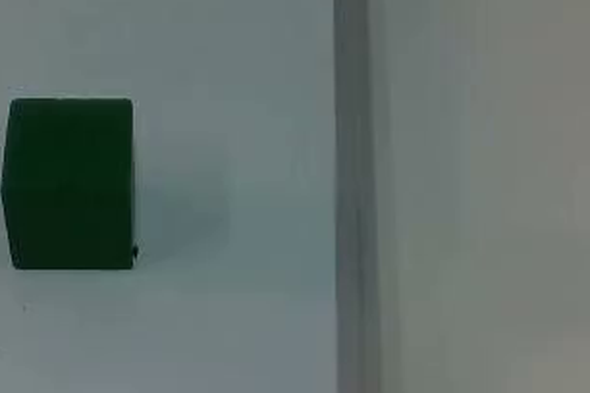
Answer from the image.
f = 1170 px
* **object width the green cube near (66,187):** 0.05 m
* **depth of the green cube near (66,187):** 0.43 m
